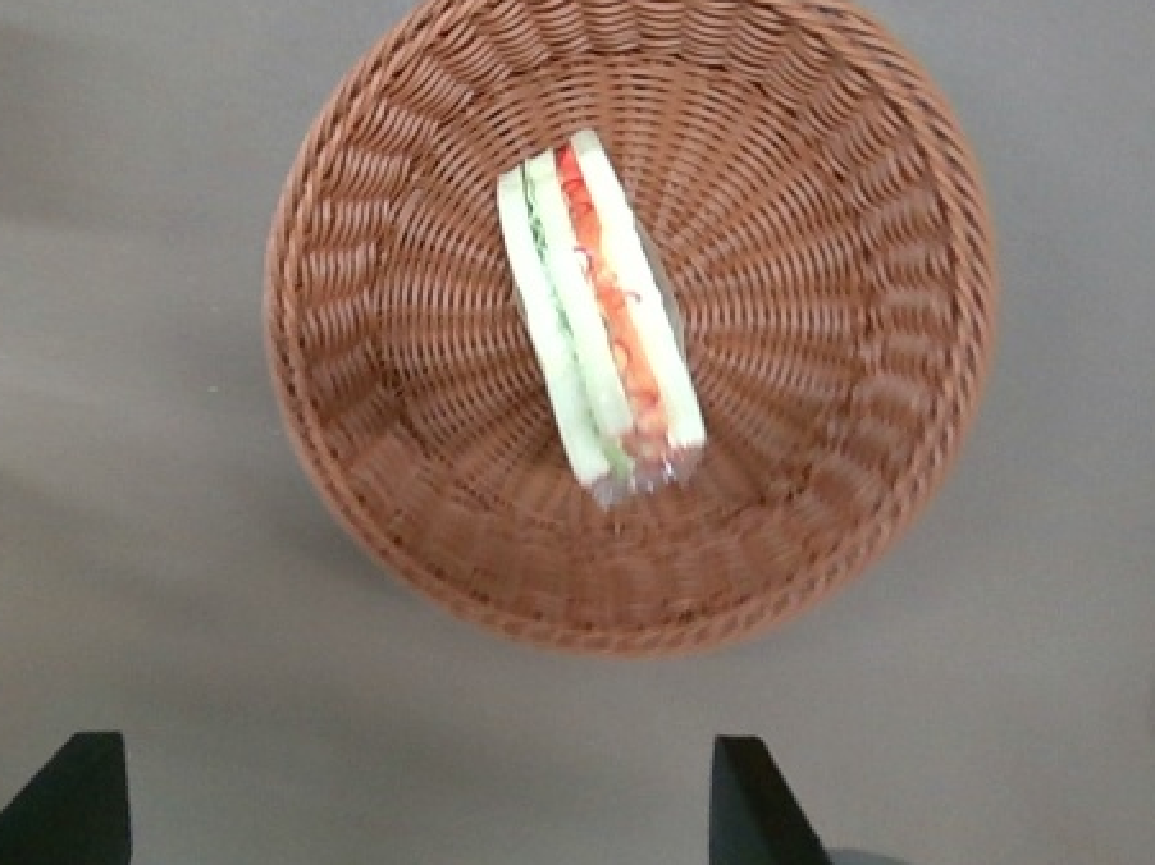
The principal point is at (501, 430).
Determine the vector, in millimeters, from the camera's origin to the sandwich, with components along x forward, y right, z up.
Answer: (359, 36, 40)
